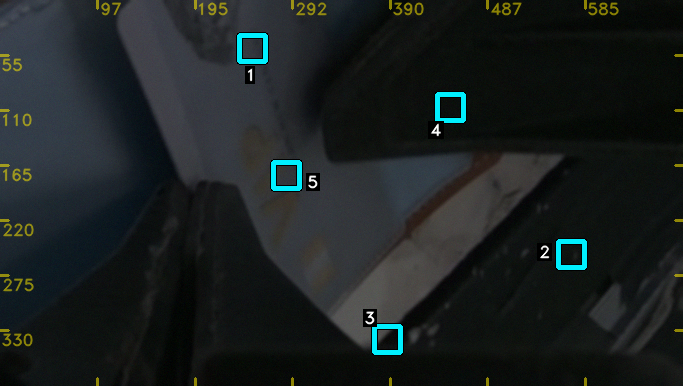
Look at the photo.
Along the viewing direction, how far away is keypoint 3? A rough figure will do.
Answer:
22 centimetres.
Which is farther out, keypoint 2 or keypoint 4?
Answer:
Keypoint 2.
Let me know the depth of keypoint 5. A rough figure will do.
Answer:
18 centimetres.
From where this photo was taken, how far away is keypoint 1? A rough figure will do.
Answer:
16 centimetres.
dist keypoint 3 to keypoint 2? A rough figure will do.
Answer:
8 centimetres.
